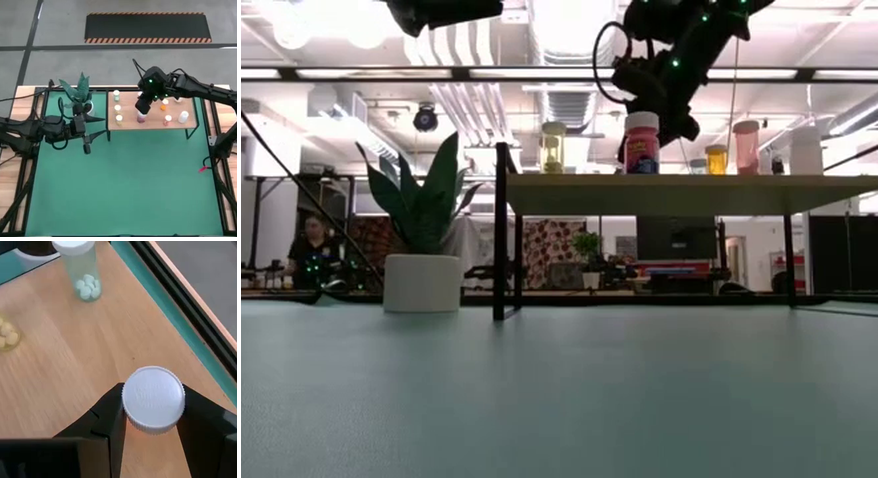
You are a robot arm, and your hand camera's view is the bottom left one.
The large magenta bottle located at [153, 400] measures 24 millimetres across.
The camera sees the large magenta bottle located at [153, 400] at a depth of 78 millimetres.
